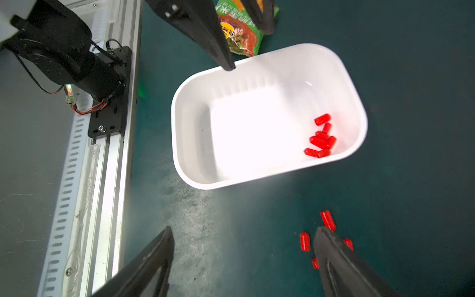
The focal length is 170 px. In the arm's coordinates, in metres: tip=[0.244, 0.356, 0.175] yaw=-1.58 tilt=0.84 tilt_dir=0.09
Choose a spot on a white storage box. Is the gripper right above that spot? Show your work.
White storage box: pixel (245, 112)
Where the gripper would land: (253, 225)
Offset right in the image ≈ -0.012 m
Offset up in the image ≈ 0.174 m
Image right, in the arm's axes = (cos(yaw), sin(yaw)) = (cos(-1.58), sin(-1.58)) = (-0.009, -1.000)
Image up, in the arm's axes = (-sin(yaw), cos(yaw)) = (1.000, -0.009)
Move = offset right * image right + offset up * image up = -0.012 * (-0.009, -1.000) + 0.174 * (1.000, -0.009) = (0.174, 0.010) m
New position = tip + move = (0.244, 0.356) + (0.174, 0.010) = (0.418, 0.366) m
Distance to move = sqrt(0.174^2 + 0.010^2) = 0.174 m
Lined up (within 0.02 m)? 0.174 >= 0.02, so no
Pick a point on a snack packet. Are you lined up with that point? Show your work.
Snack packet: pixel (243, 35)
Where the gripper would land: (253, 225)
Offset right in the image ≈ -0.012 m
Offset up in the image ≈ 0.297 m
Image right, in the arm's axes = (cos(yaw), sin(yaw)) = (cos(-1.58), sin(-1.58)) = (-0.009, -1.000)
Image up, in the arm's axes = (-sin(yaw), cos(yaw)) = (1.000, -0.009)
Move = offset right * image right + offset up * image up = -0.012 * (-0.009, -1.000) + 0.297 * (1.000, -0.009) = (0.297, 0.009) m
New position = tip + move = (0.244, 0.356) + (0.297, 0.009) = (0.541, 0.365) m
Distance to move = sqrt(0.297^2 + 0.009^2) = 0.297 m
Lined up (within 0.02 m)? 0.297 >= 0.02, so no
